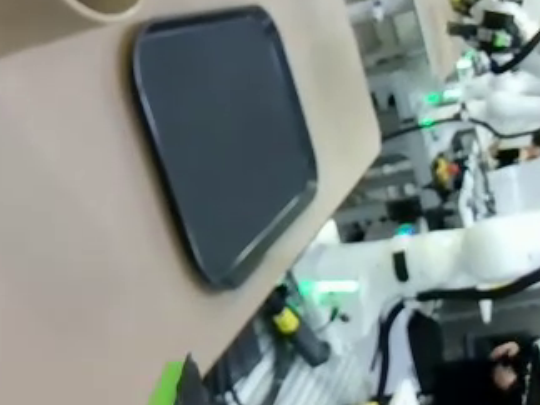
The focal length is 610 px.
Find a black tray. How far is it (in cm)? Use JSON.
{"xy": [212, 77], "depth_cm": 63.0}
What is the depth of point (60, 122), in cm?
41.6
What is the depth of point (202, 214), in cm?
56.1
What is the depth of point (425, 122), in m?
2.434
